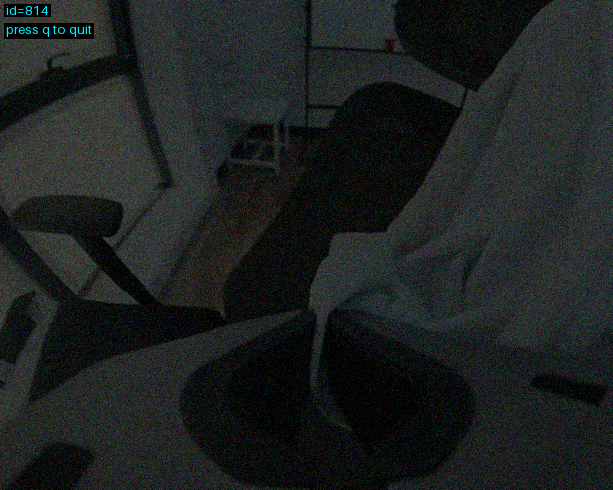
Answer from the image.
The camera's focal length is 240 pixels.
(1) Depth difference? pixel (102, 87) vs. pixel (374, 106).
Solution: 47.4 centimeters
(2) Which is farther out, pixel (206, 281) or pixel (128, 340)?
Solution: pixel (206, 281)
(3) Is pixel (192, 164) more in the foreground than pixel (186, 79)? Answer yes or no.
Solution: no
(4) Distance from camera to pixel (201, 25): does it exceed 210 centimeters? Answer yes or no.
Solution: no
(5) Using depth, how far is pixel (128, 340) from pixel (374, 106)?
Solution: 62.8 centimeters
